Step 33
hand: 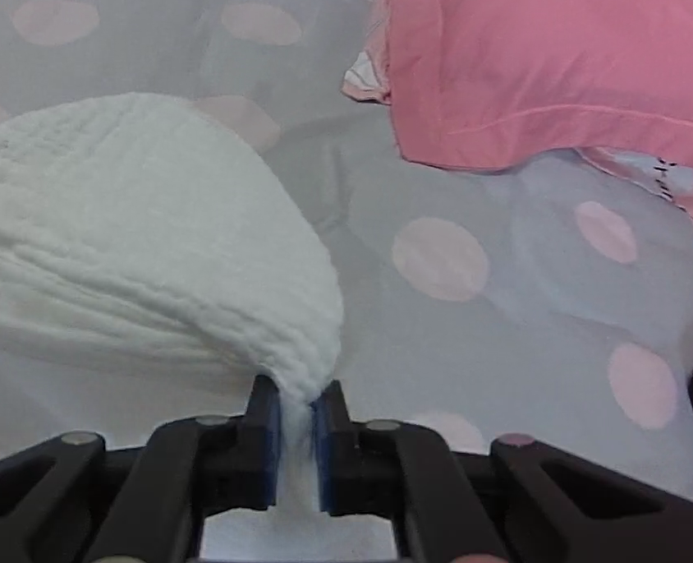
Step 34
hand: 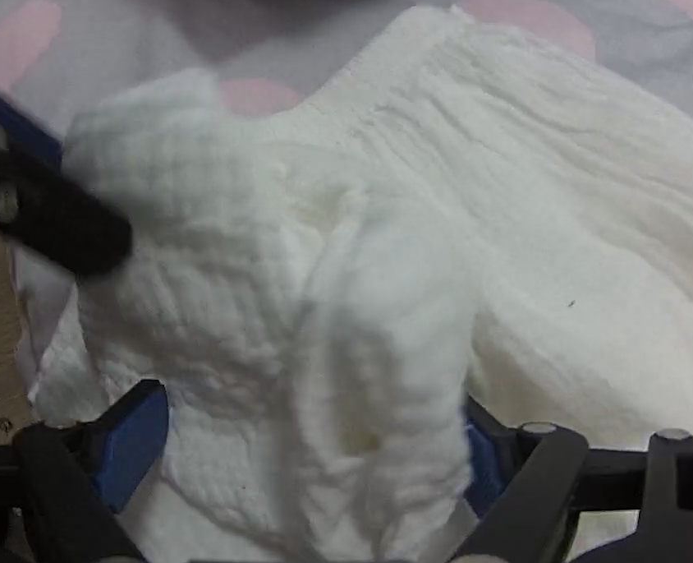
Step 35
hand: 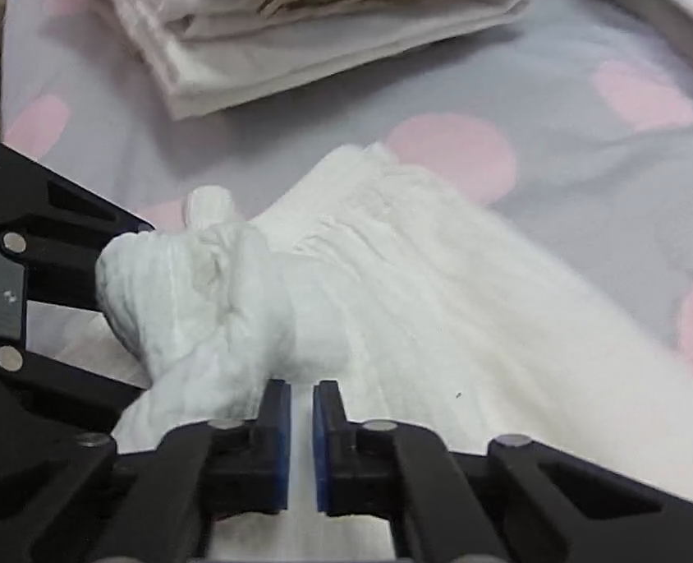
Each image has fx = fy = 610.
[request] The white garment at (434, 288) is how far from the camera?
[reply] 25.6 cm.
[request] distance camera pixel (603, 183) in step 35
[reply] 33.4 cm.
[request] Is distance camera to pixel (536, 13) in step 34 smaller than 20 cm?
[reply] No.
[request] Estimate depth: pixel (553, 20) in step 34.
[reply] 30.2 cm.
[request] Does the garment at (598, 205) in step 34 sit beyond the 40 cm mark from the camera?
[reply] No.
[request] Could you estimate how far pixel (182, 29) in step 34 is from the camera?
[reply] 29.9 cm.
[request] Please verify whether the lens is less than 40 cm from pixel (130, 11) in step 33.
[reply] No.
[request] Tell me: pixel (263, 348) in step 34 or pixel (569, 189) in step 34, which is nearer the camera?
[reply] Pixel (263, 348) in step 34.
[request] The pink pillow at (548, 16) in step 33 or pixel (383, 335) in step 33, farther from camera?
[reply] The pink pillow at (548, 16) in step 33.
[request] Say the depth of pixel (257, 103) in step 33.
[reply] 46.6 cm.
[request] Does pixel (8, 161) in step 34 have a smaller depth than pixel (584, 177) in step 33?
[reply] Yes.
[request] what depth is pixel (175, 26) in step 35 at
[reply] 30.0 cm.
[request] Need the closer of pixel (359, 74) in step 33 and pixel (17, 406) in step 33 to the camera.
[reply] Pixel (17, 406) in step 33.
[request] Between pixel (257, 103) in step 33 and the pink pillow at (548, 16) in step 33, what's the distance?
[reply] 28.3 cm.
